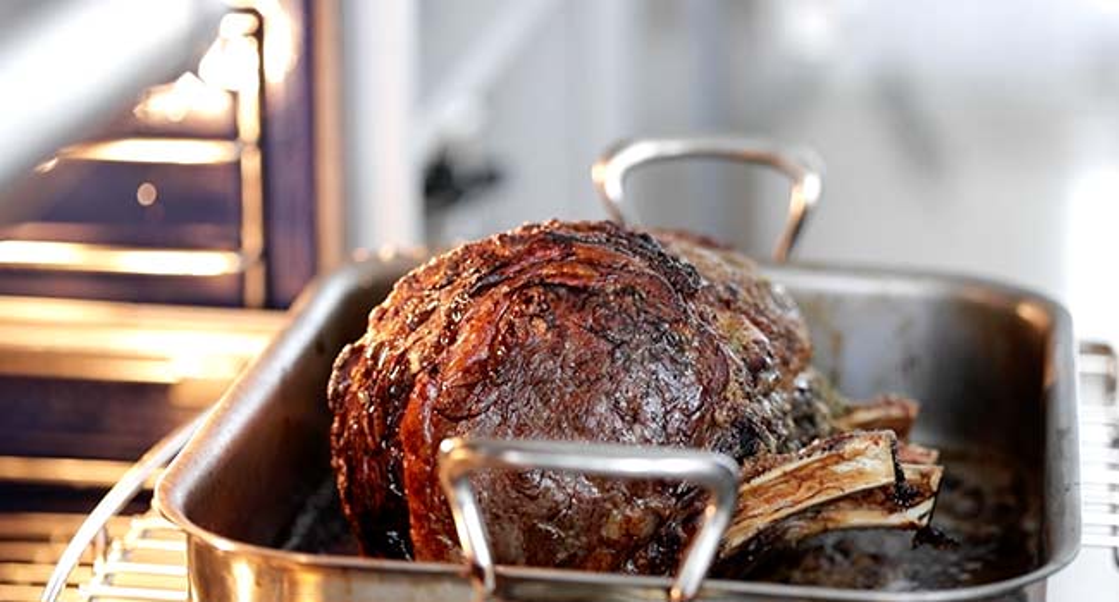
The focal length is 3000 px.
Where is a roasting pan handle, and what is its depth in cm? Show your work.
Position in the image: (720, 150)
Endpoints: (594, 162), (822, 184)
Apparent size = sqrt((822 - 594)^2 + (184 - 162)^2) = 229 px
Actual size ≈ 12.1 cm
Depth = focal length * actual size / apparent size = 3000 * 12.1 / 229 = 158.5 cm
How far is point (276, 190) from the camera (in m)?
1.835
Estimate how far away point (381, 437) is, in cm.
131.0
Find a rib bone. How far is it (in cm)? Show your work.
Position in the image: (847, 515)
Endpoints: (720, 558), (939, 485)
Apparent size = sqrt((939 - 720)^2 + (558 - 485)^2) = 231 px
Actual size ≈ 9.8 cm
Depth = focal length * actual size / apparent size = 3000 * 9.8 / 231 = 127.3 cm
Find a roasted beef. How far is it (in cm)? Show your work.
Position in the image: (601, 382)
Endpoints: (333, 382), (911, 418)
Apparent size = sqrt((911 - 333)^2 + (418 - 382)^2) = 579 px
Actual size ≈ 24.8 cm
Depth = focal length * actual size / apparent size = 3000 * 24.8 / 579 = 128.5 cm
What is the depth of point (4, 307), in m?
1.780
